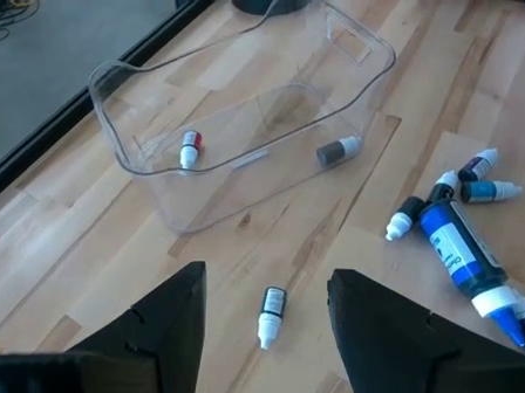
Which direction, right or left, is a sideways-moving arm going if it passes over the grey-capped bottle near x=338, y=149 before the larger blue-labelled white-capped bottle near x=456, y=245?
right
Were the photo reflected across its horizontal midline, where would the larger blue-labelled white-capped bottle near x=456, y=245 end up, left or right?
right
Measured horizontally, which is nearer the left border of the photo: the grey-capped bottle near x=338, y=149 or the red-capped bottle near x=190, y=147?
the red-capped bottle
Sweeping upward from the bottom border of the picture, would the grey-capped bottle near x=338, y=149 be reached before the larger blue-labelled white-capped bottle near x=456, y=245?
no
